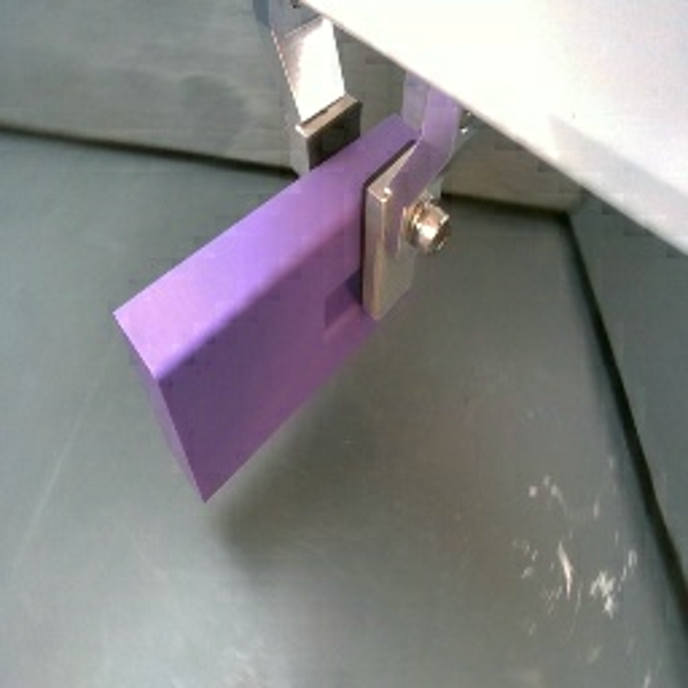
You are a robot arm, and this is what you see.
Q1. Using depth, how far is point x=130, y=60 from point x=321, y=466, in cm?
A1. 24.0 centimetres

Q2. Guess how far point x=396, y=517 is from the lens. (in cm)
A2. 17.1 centimetres

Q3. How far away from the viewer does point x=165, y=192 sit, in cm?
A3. 26.8 centimetres

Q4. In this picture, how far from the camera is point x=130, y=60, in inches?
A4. 10.8 inches

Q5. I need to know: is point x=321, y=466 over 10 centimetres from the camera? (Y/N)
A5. Y

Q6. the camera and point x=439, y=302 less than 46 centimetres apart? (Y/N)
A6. Y

